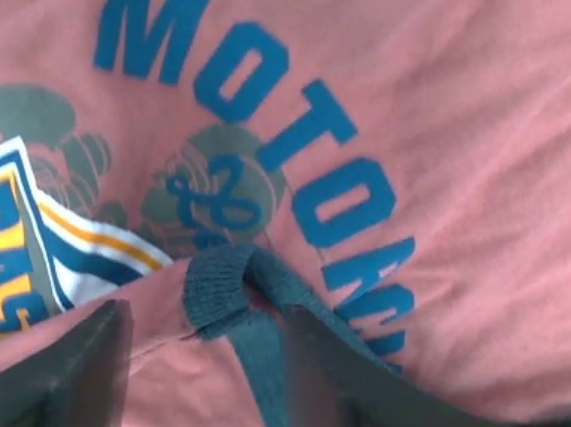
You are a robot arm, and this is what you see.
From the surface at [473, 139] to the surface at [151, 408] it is 13 centimetres.
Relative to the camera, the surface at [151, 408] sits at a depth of 18 centimetres.
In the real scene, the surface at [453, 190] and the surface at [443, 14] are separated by 5 centimetres, point to point.
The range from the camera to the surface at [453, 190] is 18 centimetres.
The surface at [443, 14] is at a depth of 17 centimetres.
